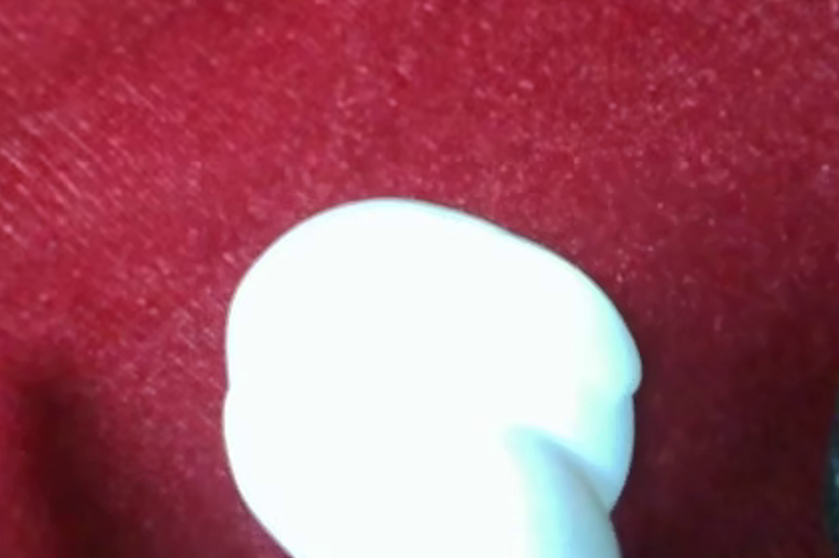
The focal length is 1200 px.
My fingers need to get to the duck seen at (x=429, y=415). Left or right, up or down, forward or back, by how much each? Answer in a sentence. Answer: Relative to the gripper's fingertips, the duck seen at (x=429, y=415) is positioned 0.6 centimeters right, 0.2 centimeters up and 0.1 centimeters forward.
